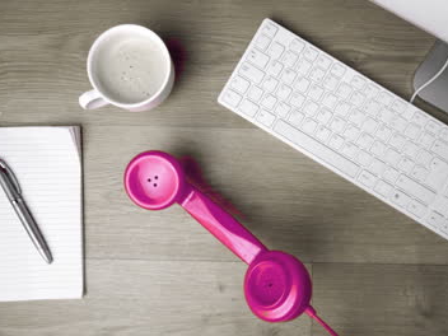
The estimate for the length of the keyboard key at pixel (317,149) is 10.7 centimetres.
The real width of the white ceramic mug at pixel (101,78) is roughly 11.2 centimetres.
